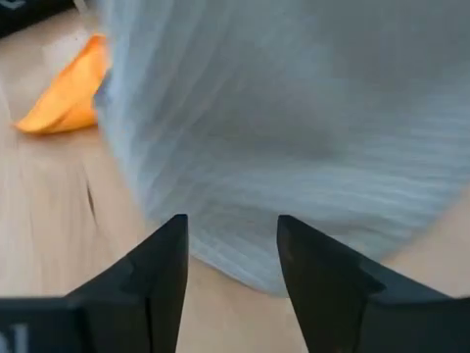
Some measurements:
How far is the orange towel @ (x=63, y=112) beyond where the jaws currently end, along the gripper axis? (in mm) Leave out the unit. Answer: 163
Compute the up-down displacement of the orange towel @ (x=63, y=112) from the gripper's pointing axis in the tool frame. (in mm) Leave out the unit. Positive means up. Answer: 14
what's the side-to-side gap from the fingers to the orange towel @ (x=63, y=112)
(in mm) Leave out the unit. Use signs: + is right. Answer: -128
